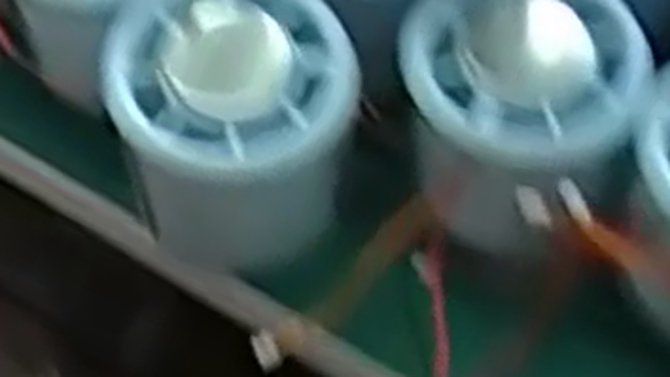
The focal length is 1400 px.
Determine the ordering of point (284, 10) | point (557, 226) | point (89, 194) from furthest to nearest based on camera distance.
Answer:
1. point (89, 194)
2. point (284, 10)
3. point (557, 226)

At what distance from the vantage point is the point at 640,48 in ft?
1.066

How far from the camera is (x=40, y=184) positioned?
0.391m

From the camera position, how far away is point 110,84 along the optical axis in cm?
32.7

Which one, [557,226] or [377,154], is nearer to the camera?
[557,226]

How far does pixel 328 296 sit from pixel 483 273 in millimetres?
39

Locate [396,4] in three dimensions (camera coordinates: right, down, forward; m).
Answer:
(0.015, -0.044, 0.337)

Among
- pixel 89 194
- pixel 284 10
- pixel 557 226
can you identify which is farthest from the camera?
pixel 89 194

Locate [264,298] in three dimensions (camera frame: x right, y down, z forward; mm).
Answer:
(-18, 28, 361)

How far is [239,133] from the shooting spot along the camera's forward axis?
316mm

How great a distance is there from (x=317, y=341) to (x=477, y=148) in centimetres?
7.3

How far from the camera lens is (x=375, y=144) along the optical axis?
1.193ft

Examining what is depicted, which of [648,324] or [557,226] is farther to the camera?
[648,324]

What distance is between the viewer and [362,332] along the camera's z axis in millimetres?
349

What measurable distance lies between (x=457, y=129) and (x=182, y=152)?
0.062m

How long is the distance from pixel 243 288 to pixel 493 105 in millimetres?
85

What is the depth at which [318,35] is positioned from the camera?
1.086ft

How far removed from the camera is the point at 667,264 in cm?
31.3

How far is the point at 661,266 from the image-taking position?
0.314m

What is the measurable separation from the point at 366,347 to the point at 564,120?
0.257ft

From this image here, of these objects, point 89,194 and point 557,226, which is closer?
point 557,226

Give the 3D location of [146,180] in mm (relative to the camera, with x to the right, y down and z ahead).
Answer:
(-47, -2, 355)
